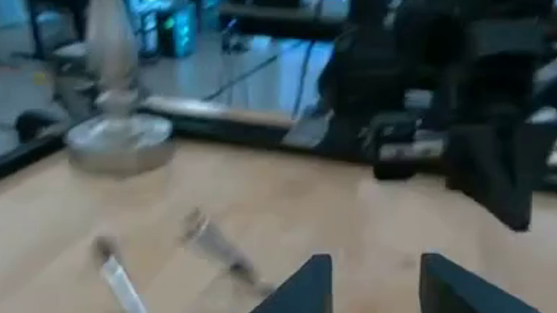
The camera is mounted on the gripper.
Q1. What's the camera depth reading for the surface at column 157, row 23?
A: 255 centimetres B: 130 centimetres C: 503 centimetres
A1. C

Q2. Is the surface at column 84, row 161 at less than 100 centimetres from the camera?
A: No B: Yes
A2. B

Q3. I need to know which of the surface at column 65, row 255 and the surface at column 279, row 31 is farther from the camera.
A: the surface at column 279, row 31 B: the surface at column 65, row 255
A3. A

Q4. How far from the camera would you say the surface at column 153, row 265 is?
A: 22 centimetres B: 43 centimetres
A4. B

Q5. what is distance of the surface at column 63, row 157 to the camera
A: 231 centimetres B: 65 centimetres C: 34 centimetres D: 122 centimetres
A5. B

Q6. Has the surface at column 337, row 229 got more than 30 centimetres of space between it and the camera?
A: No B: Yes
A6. B

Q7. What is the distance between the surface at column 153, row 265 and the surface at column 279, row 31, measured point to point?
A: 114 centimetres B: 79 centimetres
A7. B

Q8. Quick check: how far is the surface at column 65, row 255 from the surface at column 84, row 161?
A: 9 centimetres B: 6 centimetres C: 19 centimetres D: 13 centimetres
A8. C

